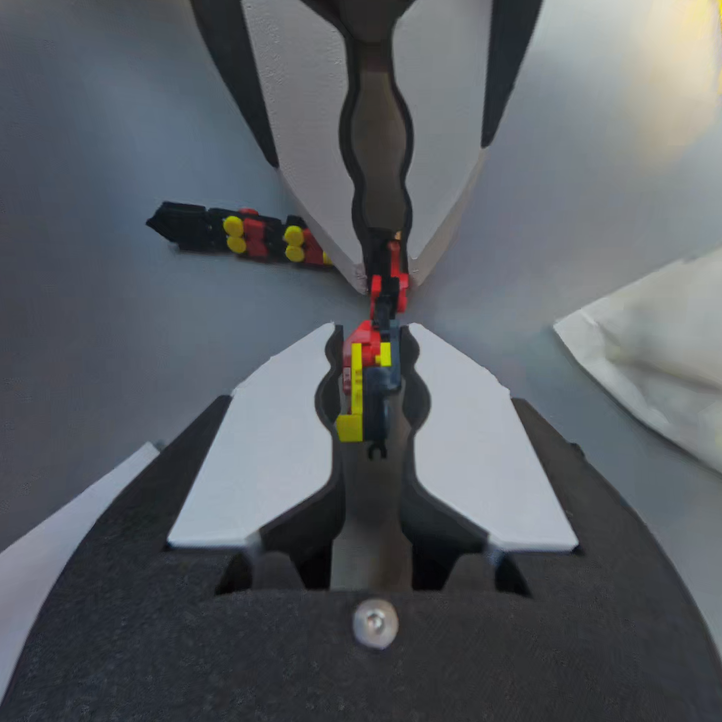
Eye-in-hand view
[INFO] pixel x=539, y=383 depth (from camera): 0.164 metres.
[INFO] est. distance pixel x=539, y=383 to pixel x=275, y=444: 0.128 metres.
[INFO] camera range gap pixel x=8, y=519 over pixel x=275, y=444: 0.059 metres.
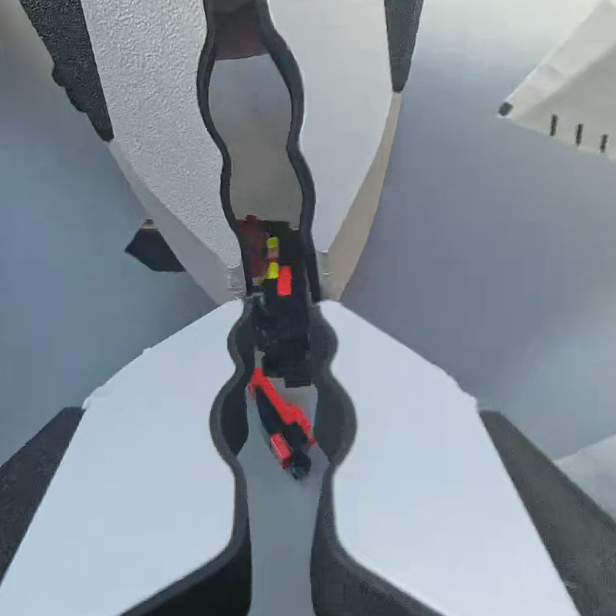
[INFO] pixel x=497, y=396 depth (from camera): 0.203 metres.
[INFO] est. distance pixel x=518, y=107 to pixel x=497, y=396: 0.113 metres.
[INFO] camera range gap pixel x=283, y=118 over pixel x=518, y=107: 0.140 metres.
